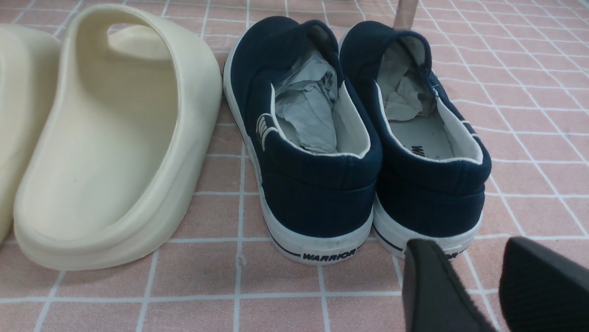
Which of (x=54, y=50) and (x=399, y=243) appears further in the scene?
(x=54, y=50)

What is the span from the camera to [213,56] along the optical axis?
37.4 cm

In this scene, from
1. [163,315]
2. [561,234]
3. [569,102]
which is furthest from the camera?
[569,102]

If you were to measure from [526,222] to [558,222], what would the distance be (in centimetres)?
2.6

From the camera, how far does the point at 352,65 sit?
32.4cm

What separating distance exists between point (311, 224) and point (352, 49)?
163 mm

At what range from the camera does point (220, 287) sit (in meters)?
0.243

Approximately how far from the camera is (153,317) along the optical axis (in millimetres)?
227

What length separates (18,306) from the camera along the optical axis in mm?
227

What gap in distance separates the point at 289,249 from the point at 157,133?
0.149 meters

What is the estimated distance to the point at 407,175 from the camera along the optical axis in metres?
0.238

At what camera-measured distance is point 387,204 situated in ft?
0.846

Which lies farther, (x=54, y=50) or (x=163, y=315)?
(x=54, y=50)

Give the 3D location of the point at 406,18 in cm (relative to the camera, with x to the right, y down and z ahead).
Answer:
(12.4, -18.7, 50.5)

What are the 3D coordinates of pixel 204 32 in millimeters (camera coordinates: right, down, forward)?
(-112, -159, 474)

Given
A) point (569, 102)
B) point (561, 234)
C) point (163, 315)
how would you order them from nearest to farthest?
point (163, 315) → point (561, 234) → point (569, 102)

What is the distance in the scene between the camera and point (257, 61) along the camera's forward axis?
31.8 centimetres

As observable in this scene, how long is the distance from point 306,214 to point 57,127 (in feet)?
0.622

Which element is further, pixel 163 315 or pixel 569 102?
pixel 569 102

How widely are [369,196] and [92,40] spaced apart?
0.856 feet

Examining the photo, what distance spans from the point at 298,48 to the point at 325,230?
0.135 metres

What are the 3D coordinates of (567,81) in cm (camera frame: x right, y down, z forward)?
(30.4, -10.6, 48.3)

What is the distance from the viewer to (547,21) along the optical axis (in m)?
0.609
